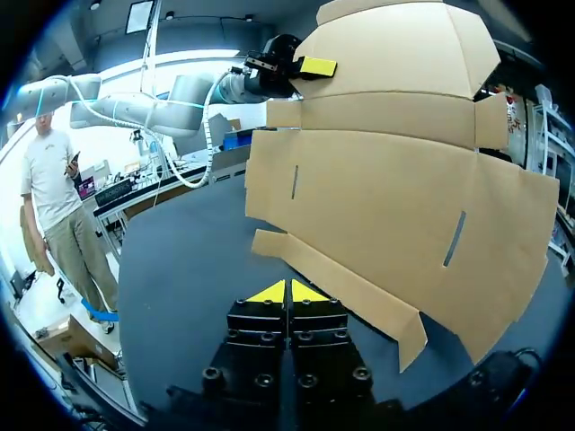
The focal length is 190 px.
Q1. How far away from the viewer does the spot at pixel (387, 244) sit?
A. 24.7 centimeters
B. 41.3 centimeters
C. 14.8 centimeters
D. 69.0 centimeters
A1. C.

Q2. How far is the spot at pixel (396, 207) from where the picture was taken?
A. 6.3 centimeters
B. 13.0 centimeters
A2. B.

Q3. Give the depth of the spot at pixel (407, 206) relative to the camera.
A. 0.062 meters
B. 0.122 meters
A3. B.

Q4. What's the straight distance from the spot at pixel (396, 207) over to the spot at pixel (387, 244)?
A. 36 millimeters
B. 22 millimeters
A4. A.

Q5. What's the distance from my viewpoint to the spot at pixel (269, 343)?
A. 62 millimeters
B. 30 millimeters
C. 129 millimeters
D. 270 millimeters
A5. A.

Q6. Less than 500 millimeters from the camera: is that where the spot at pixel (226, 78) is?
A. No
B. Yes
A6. B.

